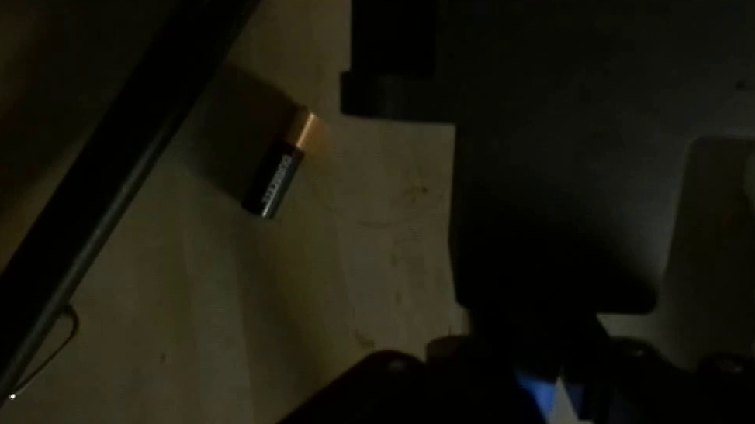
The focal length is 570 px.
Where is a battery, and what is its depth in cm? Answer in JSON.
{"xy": [285, 153], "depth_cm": 22.5}
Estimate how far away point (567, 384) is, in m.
0.151
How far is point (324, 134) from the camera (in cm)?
23.8
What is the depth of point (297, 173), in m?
0.239
